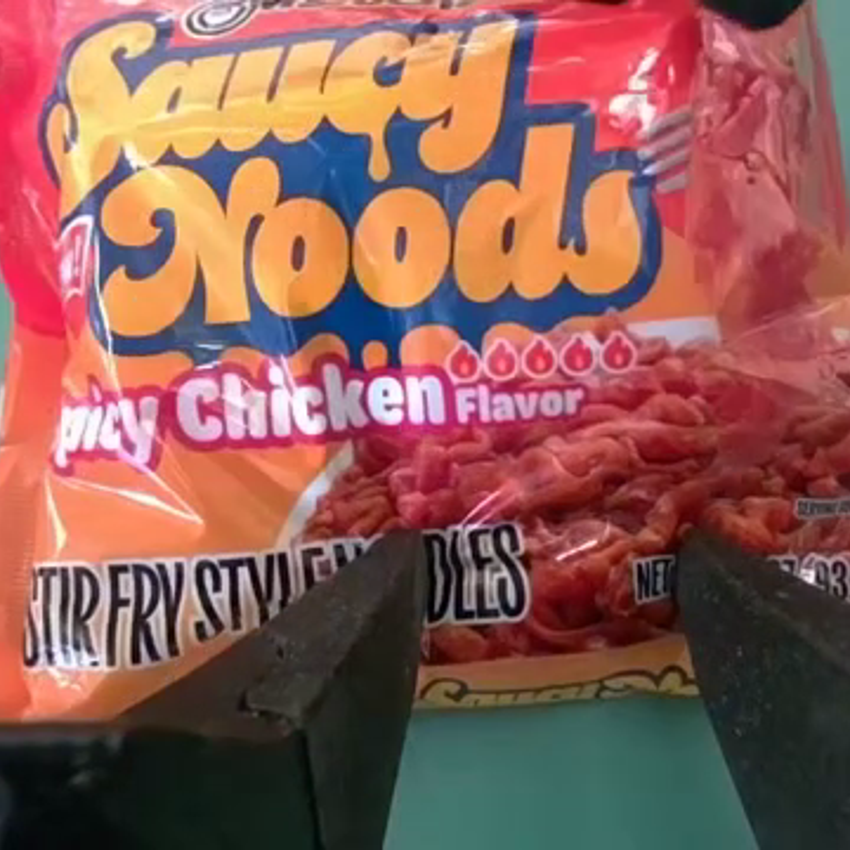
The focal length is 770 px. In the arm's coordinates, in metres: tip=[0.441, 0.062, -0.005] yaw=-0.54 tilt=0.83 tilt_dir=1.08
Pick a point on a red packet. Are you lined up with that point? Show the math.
Red packet: pixel (428, 355)
Where the gripper would land, going straight down: (554, 566)
Gap right in the picture ≈ -0.016 m
Gap up in the picture ≈ 0.022 m
Picture right, in the arm's axes = (cos(yaw), sin(yaw)) = (cos(-0.54), sin(-0.54)) = (0.858, -0.514)
Picture up, in the arm's axes = (-sin(yaw), cos(yaw)) = (0.514, 0.858)
Move = gap right × picture right + gap up × picture up = -0.016 × (0.858, -0.514) + 0.022 × (0.514, 0.858) = (-0.002, 0.027) m
New position = tip + move = (0.441, 0.062) + (-0.002, 0.027) = (0.439, 0.089) m
Distance to move = √((-0.002)² + 0.027²) = 0.027 m
Lined up (within 0.02 m)? 0.027 ≥ 0.02, so no
